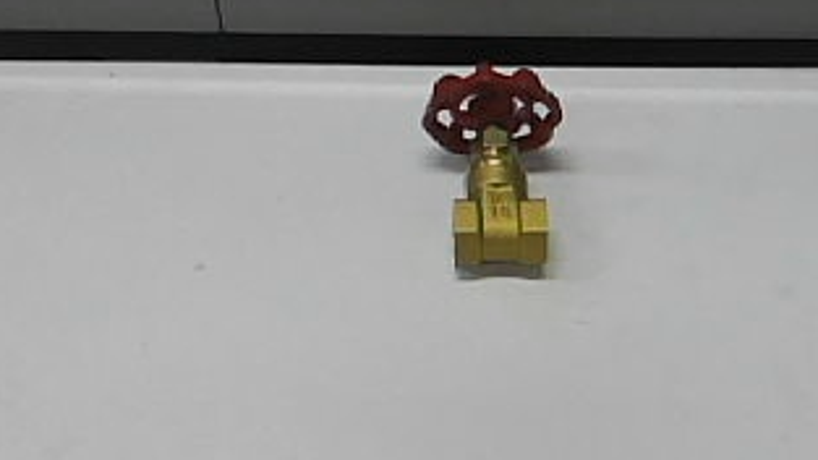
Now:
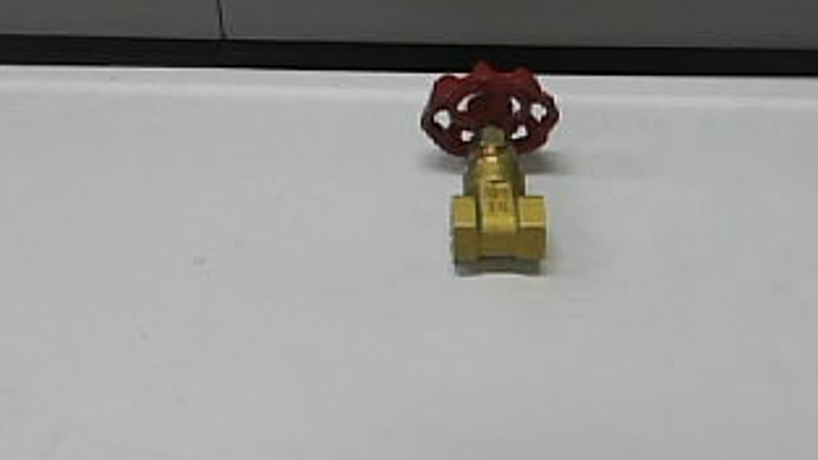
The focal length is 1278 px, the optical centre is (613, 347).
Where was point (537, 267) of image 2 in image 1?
[539, 271]
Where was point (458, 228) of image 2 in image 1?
[460, 233]
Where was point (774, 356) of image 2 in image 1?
[780, 363]
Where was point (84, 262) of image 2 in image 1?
[84, 268]
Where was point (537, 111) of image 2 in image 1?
[539, 109]
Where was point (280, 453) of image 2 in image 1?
out of view
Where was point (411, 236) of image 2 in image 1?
[413, 238]
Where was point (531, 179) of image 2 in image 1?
[535, 179]
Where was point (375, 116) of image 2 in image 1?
[376, 113]
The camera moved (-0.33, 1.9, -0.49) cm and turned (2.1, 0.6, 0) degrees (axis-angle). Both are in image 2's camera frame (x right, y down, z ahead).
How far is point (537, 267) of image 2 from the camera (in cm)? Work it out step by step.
Match in image 1: (539, 271)
Lens distortion: small
With the camera's turn undone = (539, 271) rotated by (-2.1, -0.6, 0) degrees = (526, 318)
Parallax in y = 318 - 267 = 51 px
Pixels from centre = 318 - 347 = -29 px
Depth = (focal length · move down - pixels from centre · move ahead) / parallax = (1278 · 1.9 - (-29) · (-0.49)) / 51 = (2428.2 - 14.21) / 51 = 2413.99 / 51 = 47.3 cm
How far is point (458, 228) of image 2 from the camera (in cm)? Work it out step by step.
Match in image 1: (460, 233)
Lens distortion: small
With the camera's turn undone = (460, 233) rotated by (-2.1, -0.6, 0) degrees = (447, 280)
Parallax in y = 280 - 228 = 52 px
Pixels from centre = 280 - 347 = -67 px
Depth = (focal length · move down - pixels from centre · move ahead) / parallax = (1278 · 1.9 - (-67) · (-0.49)) / 52 = (2428.2 - 32.83) / 52 = 2395.37 / 52 = 46.1 cm
